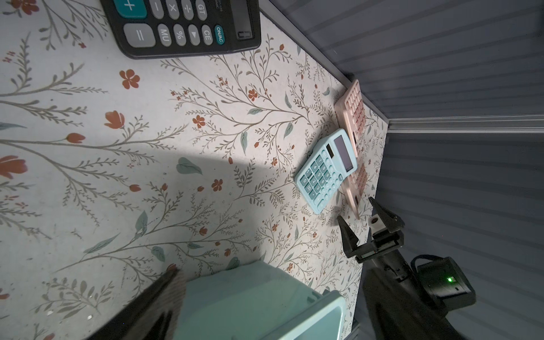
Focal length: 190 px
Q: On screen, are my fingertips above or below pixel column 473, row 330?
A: The fingertips appear above pixel column 473, row 330 in the image.
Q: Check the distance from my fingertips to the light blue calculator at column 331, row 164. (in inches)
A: That's about 13.3 inches.
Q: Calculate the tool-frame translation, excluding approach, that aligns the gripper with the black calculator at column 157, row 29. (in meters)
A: To center the black calculator at column 157, row 29 on the tool axis, the gripper moves 0.107 meters to the left and 0.118 meters up.
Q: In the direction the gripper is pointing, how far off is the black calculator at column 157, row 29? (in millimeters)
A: About 155 millimeters.
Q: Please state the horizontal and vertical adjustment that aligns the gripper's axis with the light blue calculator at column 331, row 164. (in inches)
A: You'd move 5.0 inches to the right and 3.4 inches down.
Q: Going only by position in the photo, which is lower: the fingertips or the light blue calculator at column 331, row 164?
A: The fingertips are lower in the photo.
